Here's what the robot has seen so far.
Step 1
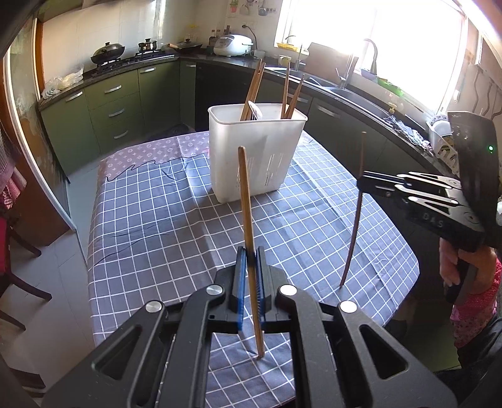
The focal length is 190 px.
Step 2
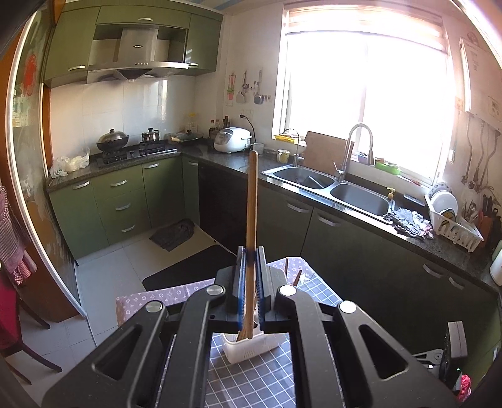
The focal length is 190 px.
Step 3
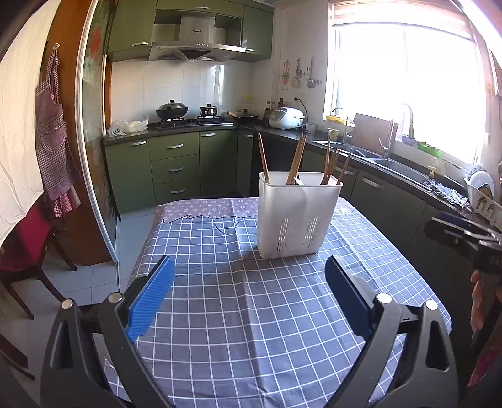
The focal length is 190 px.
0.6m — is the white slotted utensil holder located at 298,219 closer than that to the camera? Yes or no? yes
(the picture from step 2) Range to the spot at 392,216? 0.780m
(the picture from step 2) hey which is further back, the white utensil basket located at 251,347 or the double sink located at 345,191 the double sink
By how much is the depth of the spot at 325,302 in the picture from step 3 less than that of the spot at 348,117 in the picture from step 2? 0.941m
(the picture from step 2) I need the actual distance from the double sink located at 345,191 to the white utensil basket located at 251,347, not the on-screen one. 1.122m
